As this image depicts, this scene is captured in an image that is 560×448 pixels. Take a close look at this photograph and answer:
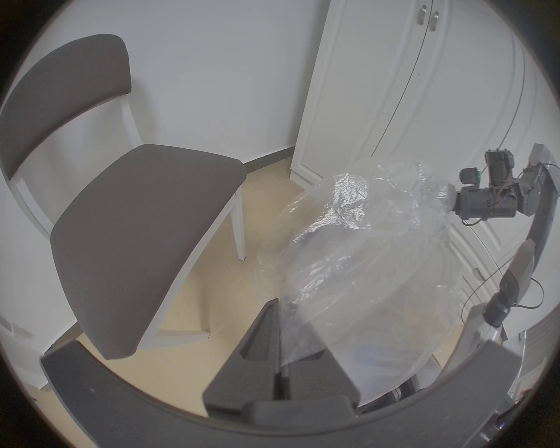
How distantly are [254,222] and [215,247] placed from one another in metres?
0.228

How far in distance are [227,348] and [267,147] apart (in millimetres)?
1089

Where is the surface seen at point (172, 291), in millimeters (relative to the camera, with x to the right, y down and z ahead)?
(-155, 98, 178)

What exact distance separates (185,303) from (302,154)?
918 millimetres

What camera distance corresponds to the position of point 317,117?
0.623 meters

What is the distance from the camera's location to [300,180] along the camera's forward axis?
0.945 meters

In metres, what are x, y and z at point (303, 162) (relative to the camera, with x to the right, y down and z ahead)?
(0.141, -0.363, 0.840)

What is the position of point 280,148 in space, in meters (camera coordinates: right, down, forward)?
(0.005, -0.565, 1.041)

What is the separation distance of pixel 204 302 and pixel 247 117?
0.876 metres

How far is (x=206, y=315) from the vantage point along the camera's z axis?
1.526 feet

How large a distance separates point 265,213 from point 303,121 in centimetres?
52.9

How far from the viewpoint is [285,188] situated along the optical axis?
0.948m

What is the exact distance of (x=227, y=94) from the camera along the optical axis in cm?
51.1

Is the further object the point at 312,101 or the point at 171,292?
the point at 312,101

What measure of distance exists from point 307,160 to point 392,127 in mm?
473

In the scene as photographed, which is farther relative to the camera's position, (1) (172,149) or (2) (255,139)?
(2) (255,139)

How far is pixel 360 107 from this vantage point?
464mm

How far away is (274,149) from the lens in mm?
1012

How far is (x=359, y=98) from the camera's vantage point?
44.5 cm

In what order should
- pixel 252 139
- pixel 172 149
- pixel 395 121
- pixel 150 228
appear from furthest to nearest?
1. pixel 252 139
2. pixel 395 121
3. pixel 172 149
4. pixel 150 228

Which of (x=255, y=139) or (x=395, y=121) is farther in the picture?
(x=255, y=139)

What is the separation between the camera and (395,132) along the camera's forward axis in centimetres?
43.0

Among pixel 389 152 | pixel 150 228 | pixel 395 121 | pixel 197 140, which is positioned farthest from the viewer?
pixel 197 140
